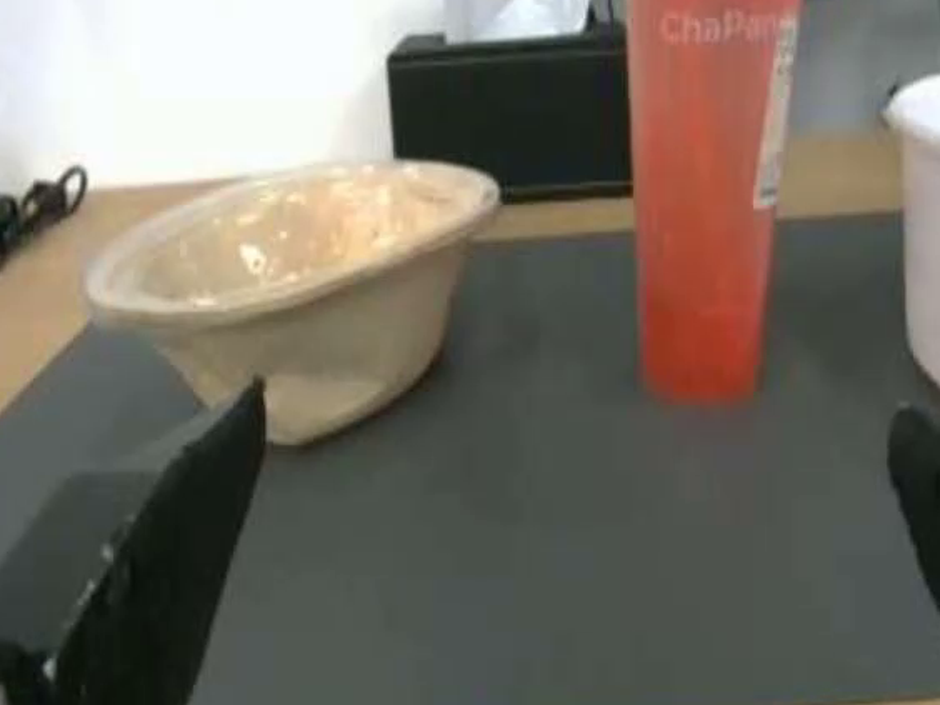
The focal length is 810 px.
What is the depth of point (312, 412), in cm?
35.2
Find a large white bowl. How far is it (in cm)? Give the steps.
Location: (349, 309)
Opposite edges: (168, 356), (481, 224)
Span in pixels = √((481 − 168)² + (356 − 224)²) = 340 px
Real span ≈ 14.0 cm
Distance = focal length × real span / span in pixels = 810 × 14.0 / 340 = 33.4 cm
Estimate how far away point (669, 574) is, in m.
0.280
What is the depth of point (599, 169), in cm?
65.4
